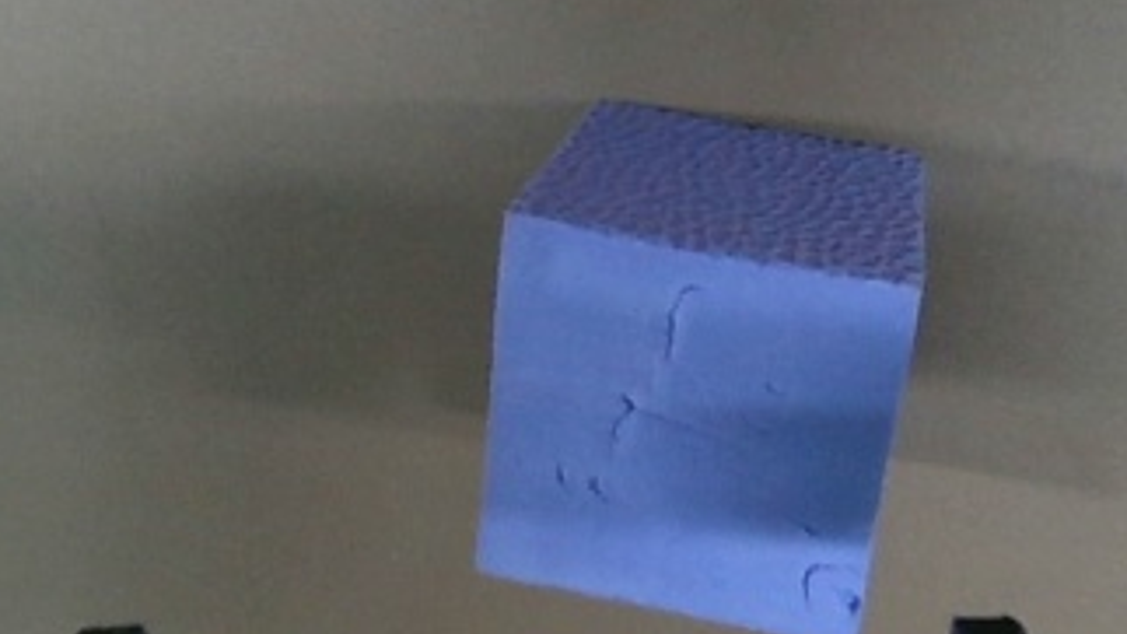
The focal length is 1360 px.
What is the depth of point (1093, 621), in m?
0.26
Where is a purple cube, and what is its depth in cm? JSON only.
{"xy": [712, 281], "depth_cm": 19.1}
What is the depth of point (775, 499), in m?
0.20
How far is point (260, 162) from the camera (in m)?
0.27
